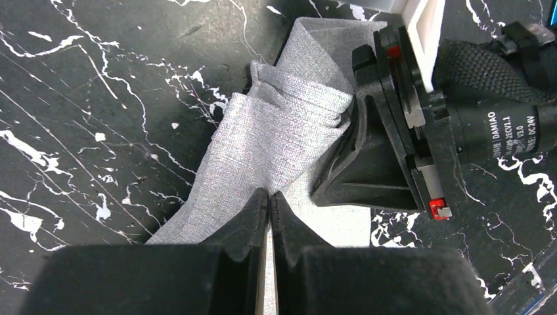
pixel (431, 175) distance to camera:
15 centimetres
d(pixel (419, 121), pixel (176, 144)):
15 centimetres
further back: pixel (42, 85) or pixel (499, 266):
Pixel (499, 266)
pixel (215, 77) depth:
19 centimetres
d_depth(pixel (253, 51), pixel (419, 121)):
7 centimetres
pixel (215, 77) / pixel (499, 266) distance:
38 centimetres
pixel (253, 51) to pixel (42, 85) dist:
13 centimetres
